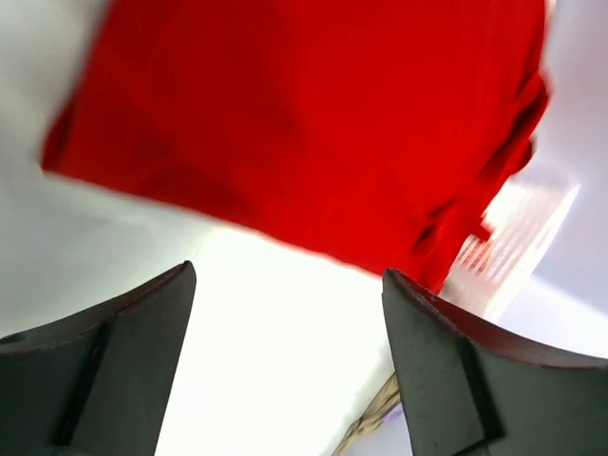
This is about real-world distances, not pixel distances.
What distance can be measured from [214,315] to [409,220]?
10.16 inches

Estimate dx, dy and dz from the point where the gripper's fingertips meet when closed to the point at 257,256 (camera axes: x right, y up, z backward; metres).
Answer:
(-0.026, -0.001, -0.115)

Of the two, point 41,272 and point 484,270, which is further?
point 484,270

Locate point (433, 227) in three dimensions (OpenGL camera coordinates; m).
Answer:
(0.171, 0.004, -0.484)

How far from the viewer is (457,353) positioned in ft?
0.254

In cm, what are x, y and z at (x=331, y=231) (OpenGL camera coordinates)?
(2.4, -0.1, -31.5)

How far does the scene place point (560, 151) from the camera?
57.9 centimetres

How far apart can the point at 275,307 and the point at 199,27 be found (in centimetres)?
22.6

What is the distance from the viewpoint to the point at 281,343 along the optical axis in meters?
0.366

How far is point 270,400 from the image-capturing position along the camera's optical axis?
0.422 metres

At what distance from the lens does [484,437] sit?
2.68 inches

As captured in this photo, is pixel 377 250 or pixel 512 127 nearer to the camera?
pixel 377 250

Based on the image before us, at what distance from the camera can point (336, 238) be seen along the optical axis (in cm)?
32.9

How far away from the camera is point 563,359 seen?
0.063 metres

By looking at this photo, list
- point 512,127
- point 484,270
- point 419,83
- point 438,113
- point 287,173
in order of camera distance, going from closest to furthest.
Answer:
point 287,173 → point 419,83 → point 438,113 → point 512,127 → point 484,270

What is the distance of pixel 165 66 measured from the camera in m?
0.150

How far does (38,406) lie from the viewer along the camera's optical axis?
0.208ft

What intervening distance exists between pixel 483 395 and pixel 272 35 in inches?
6.82

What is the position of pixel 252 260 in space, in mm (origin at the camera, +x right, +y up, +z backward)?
(-35, -21, -263)

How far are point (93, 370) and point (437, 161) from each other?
1.252 feet

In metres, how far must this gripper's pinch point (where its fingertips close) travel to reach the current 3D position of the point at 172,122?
0.086

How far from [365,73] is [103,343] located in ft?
0.728

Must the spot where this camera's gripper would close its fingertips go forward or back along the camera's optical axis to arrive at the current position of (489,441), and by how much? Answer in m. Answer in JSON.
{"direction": "back", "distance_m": 0.081}

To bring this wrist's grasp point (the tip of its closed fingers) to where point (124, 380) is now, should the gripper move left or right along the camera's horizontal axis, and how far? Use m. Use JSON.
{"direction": "left", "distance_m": 0.039}

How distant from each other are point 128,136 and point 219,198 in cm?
6.4

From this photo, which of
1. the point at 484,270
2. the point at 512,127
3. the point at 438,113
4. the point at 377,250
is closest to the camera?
the point at 438,113

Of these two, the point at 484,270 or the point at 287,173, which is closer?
the point at 287,173
